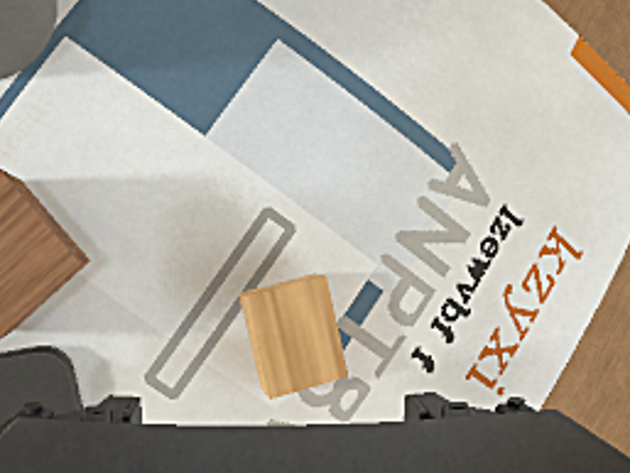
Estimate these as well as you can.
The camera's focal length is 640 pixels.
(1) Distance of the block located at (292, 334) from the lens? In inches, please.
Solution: That's 8.2 in.
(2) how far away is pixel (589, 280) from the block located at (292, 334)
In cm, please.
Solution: Close to 13.6 cm.
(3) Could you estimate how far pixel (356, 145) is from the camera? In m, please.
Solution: Around 0.231 m.
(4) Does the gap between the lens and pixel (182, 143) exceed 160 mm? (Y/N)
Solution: Y
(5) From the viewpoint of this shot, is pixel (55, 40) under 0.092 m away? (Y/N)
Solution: N
